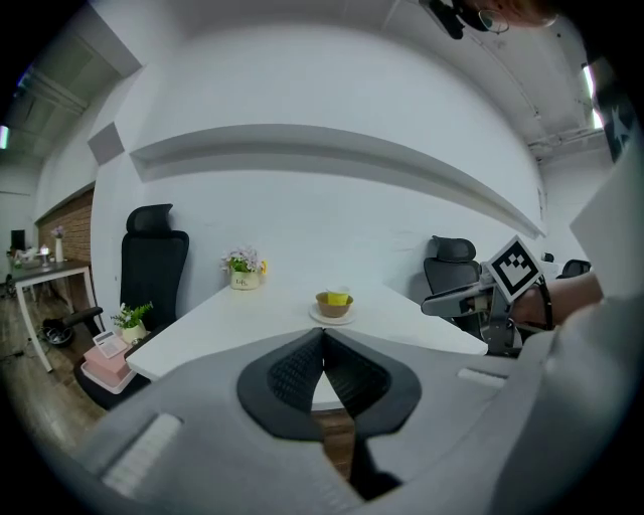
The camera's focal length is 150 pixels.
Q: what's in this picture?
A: A fisheye gripper view of a white table with a bowl on a plate and a potted flower arrangement, with office chairs around it.
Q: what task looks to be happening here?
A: Someone seems to be using grippers to handle the items on a white table, possibly the bowl and the yellow object in it.
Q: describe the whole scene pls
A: A gripper with dark jaws points at a white table holding a brown bowl with something yellow in it, on a white plate, plus a pot of pale purple flowers. Black office chairs sit on both sides, the left one holding a small plant and a pink item, and an arm with a second device bearing a black and white marker comes in from the right. The room has white walls, a wood-look floor and another desk at far left.
Q: How much distance separates the camera from the flower pot at pixel x=244, y=271? Roughly is fine.
A: 60 cm.
Q: which one is more distant the spot at pixel x=225, y=174 or the spot at pixel x=255, y=311
A: The spot at pixel x=225, y=174.
Q: Tell me if the spot at pixel x=385, y=207 is nearer to the camera than 34 cm.
A: Nope.
